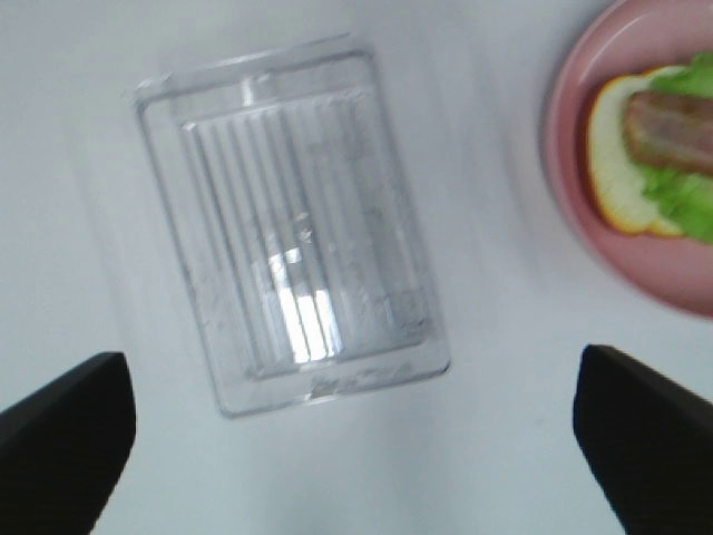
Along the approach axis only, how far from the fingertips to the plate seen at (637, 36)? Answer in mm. That'd be 257 millimetres.
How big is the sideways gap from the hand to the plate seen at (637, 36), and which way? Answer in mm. Estimate: 176 millimetres to the right.
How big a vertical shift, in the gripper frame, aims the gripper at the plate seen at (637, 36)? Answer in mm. That's 70 millimetres up, gripper frame.
